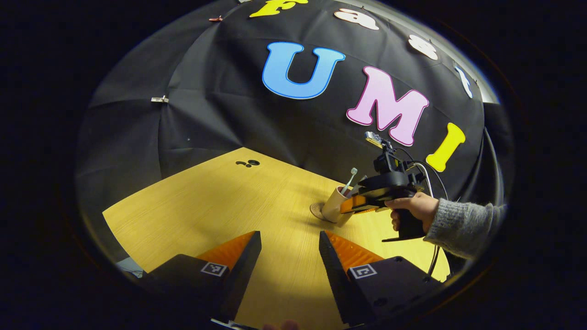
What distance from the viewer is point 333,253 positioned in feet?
0.337

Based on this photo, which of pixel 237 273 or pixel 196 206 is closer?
pixel 237 273

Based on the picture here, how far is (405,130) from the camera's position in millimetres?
485

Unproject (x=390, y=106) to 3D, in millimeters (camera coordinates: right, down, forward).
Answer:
(412, -296, 457)

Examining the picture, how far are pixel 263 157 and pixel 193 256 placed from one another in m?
0.571

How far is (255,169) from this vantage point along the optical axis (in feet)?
1.822

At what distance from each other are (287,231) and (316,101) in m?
0.520

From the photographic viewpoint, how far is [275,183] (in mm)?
508

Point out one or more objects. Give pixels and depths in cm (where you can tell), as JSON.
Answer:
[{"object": "coaster", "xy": [316, 211], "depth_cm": 42.3}, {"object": "yellow wooden table", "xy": [220, 206], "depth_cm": 31.3}, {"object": "grey sleeve", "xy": [463, 222]}]

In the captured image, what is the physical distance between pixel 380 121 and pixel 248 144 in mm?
623

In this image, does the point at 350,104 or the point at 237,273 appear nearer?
the point at 237,273

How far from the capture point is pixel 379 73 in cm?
40.0

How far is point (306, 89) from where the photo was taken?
492mm

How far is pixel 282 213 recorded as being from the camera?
1.227ft

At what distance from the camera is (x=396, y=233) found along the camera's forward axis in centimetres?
39.6

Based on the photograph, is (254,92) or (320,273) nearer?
(320,273)

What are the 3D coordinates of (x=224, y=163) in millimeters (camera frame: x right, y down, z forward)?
(-249, -23, 514)

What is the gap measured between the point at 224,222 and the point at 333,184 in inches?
20.20
